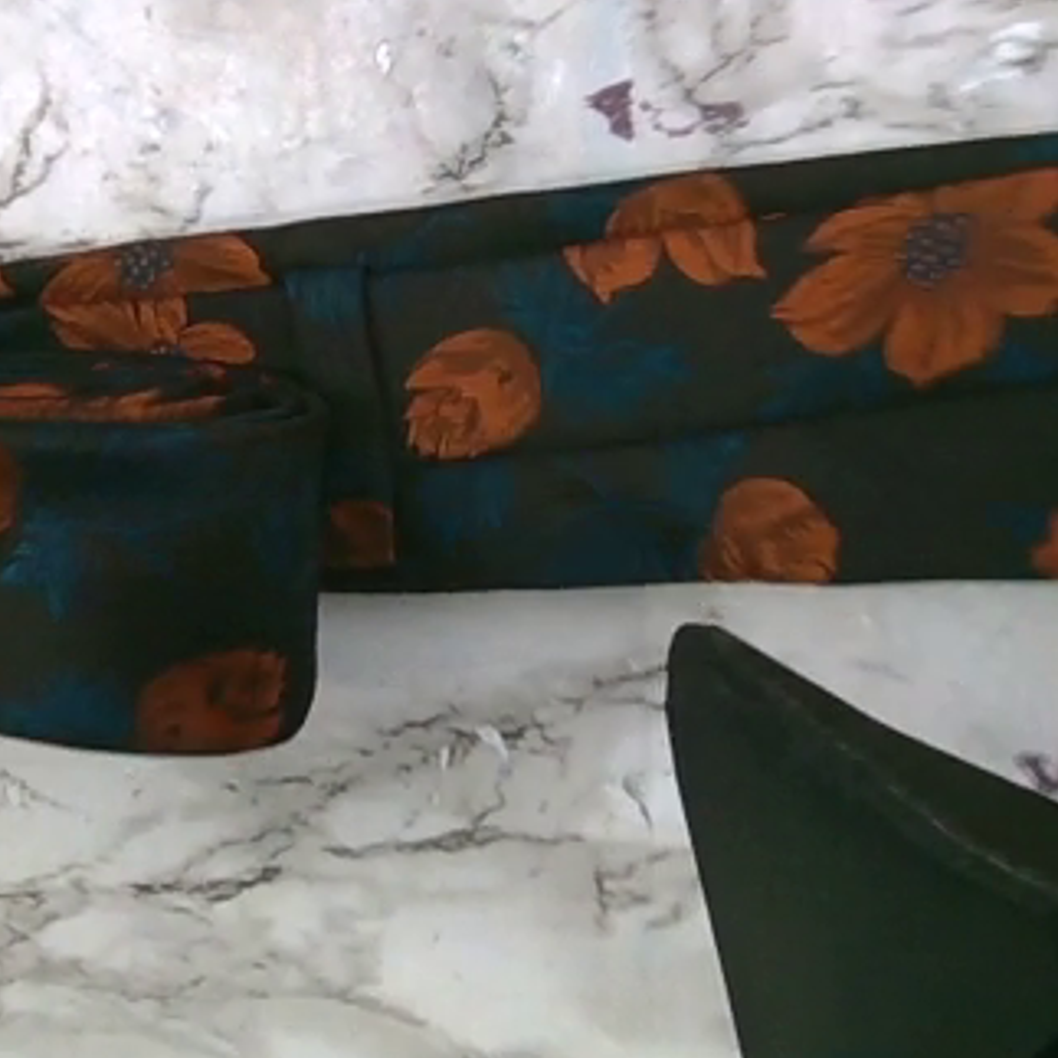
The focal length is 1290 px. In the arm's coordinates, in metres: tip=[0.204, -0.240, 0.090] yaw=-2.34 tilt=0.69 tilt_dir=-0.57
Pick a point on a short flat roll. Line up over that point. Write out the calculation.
Short flat roll: at (86, 591)
Going straight down, the gripper lands at: (365, 524)
Gap right in the picture ≈ -0.035 m
Gap up in the picture ≈ -0.002 m
Picture right, in the arm's axes = (cos(yaw), sin(yaw)) = (cos(-2.34), sin(-2.34)) = (-0.696, -0.718)
Picture up, in the arm's axes = (-sin(yaw), cos(yaw)) = (0.718, -0.696)
Move = gap right · picture right + gap up · picture up = -0.035 · (-0.696, -0.718) + (-0.002) · (0.718, -0.696) = (0.023, 0.027) m
New position = tip + move = (0.204, -0.240) + (0.023, 0.027) = (0.227, -0.213) m
Distance to move = √(0.023² + 0.027²) = 0.035 m
Lined up to begin with (within 0.02 m)? 0.035 ≥ 0.02, so no
